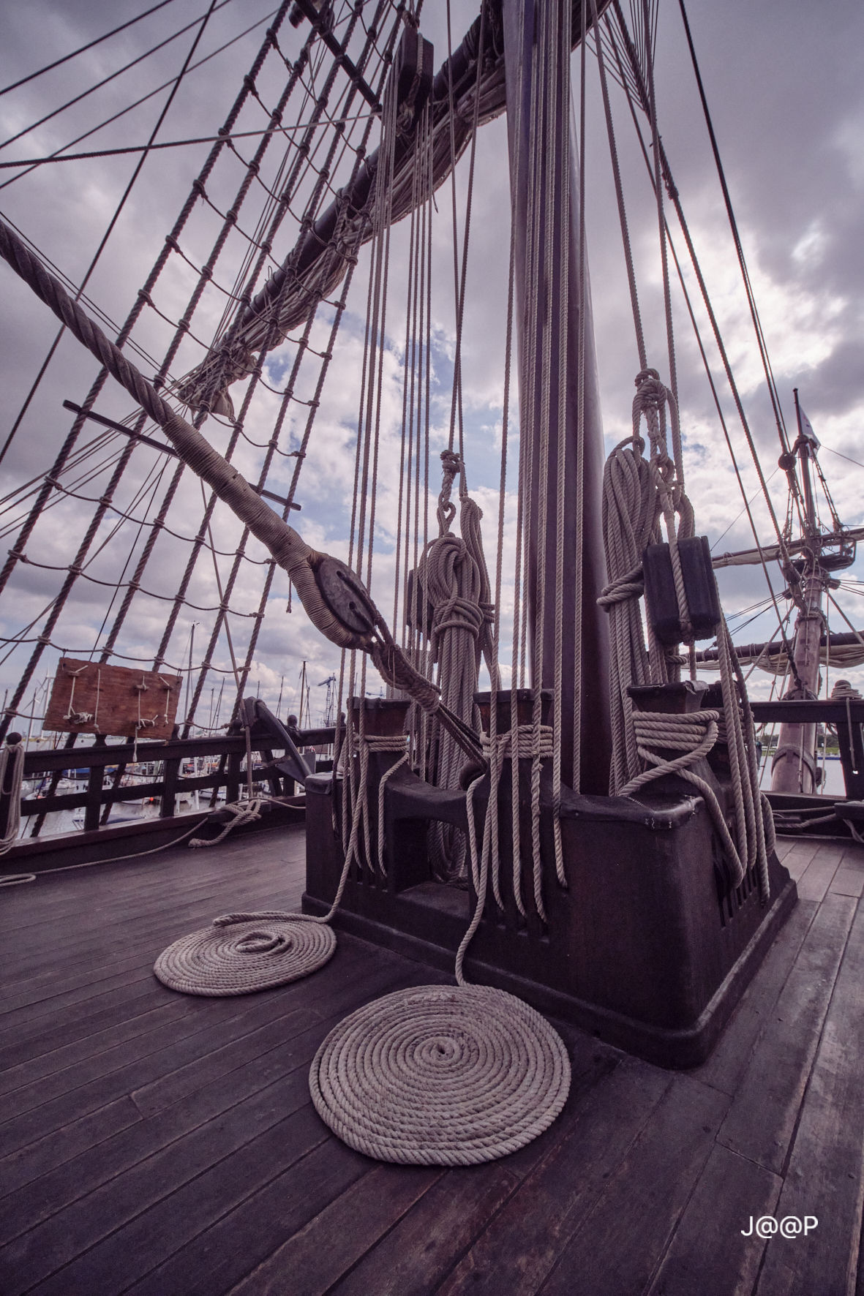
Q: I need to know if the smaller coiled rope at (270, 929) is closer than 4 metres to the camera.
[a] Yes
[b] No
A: [a]
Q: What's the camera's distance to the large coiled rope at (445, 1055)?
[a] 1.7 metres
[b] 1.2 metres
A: [a]
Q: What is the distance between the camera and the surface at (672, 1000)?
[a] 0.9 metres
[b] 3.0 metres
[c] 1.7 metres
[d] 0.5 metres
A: [c]
